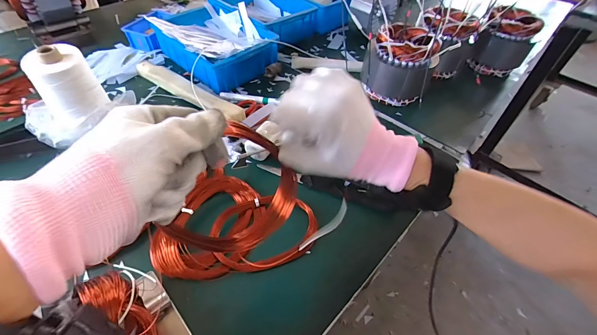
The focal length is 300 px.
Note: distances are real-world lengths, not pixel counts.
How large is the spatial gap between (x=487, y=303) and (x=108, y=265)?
50.25 inches

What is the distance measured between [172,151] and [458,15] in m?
0.764

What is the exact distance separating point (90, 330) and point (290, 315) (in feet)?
0.995

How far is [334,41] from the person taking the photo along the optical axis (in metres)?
0.836

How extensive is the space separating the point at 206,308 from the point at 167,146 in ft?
1.065

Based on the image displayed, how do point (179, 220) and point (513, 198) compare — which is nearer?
point (513, 198)

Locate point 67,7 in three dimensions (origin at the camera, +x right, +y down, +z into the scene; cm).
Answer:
(-59.9, -41.5, 75.3)

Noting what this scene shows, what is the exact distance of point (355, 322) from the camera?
1.035 m

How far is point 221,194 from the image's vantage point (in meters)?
0.487

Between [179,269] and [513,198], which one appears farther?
[179,269]

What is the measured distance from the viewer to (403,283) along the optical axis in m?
1.174

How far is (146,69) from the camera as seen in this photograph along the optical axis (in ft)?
2.247

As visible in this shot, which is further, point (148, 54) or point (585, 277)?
point (148, 54)

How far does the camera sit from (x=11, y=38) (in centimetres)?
80.8

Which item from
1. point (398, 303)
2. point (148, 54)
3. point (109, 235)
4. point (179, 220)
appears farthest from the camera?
point (398, 303)

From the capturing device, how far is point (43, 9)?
72.1 centimetres

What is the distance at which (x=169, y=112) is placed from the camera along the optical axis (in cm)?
19.4

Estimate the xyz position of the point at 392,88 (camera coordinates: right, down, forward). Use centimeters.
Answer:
(20.1, -17.0, 63.7)

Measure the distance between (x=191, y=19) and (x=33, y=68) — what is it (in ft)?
1.366

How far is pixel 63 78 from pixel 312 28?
0.614 metres

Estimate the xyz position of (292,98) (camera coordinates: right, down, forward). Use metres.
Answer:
(-0.005, -0.059, 0.253)

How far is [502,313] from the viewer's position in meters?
1.113

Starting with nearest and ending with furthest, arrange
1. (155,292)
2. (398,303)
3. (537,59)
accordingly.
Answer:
(155,292)
(537,59)
(398,303)
